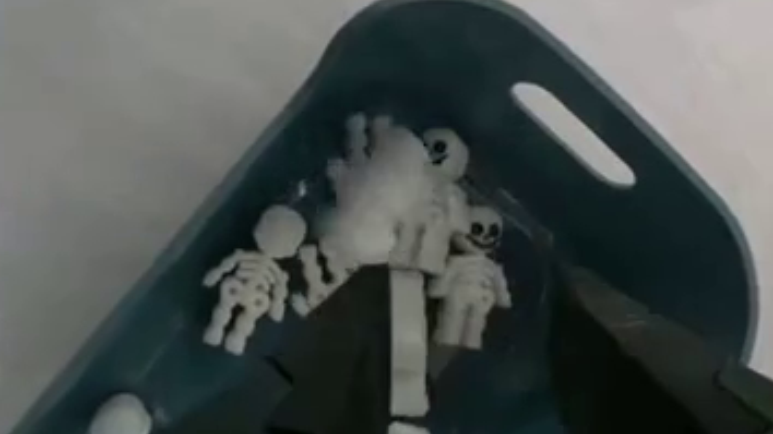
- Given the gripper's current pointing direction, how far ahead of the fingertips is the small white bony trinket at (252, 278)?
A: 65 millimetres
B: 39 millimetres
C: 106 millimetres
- B
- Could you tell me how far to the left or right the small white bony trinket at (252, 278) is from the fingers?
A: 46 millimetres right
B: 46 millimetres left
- B
